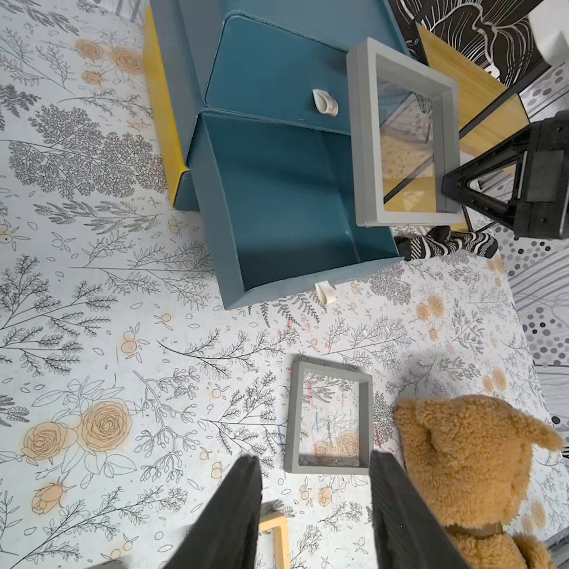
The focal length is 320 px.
Checking: how far is the grey box at (303, 368) from my camera right now?
A: 195 mm B: 381 mm C: 745 mm
B
How far left/right must the TCP travel to sit in line with the brown teddy bear at (467, 437)?
A: left: 180 mm B: right: 180 mm
B
Checking: how far is the brown teddy bear at (467, 437) from my camera right now?
A: 177 mm B: 365 mm C: 753 mm
B
How far is the grey box at (303, 368) laterally from where the fingertips are? (in millimetres)
left: 9 mm
